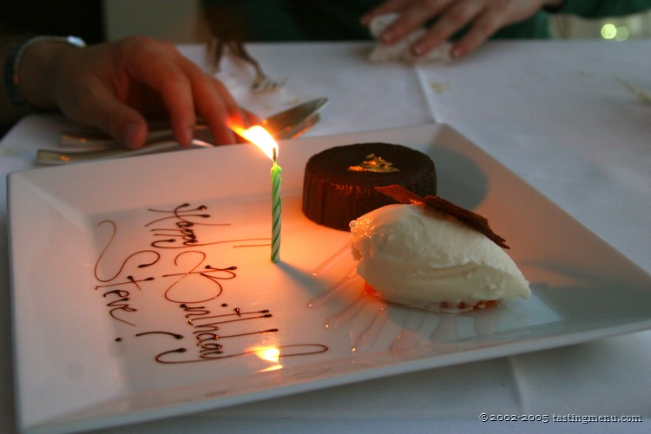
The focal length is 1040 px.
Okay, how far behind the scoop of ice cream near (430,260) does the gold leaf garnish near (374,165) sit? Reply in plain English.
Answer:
Seen from the camera, the gold leaf garnish near (374,165) lies further off than the scoop of ice cream near (430,260) by about 95 millimeters.
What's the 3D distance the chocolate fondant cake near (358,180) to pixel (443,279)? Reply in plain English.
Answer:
Taking depth into account, the chocolate fondant cake near (358,180) and pixel (443,279) are 101 millimeters apart.
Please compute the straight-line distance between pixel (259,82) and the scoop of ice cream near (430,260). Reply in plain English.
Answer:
distance from pixel (259,82) to the scoop of ice cream near (430,260) is roughly 333 millimeters
